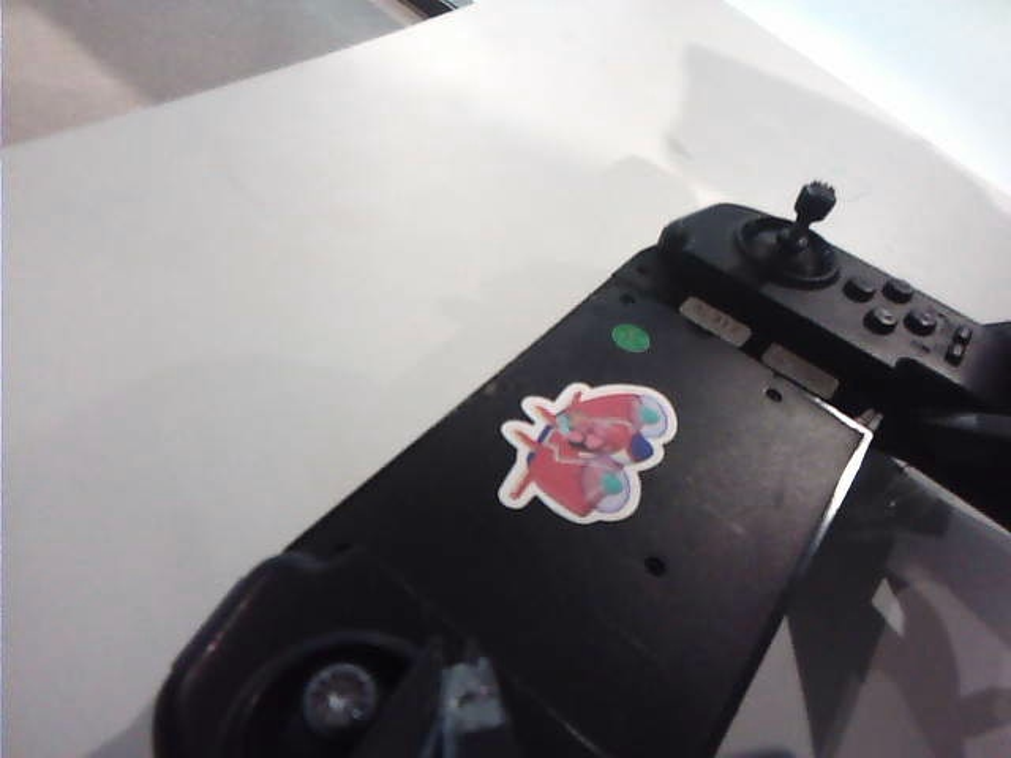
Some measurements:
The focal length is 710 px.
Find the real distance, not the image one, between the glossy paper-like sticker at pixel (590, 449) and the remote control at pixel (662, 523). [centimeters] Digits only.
2.2

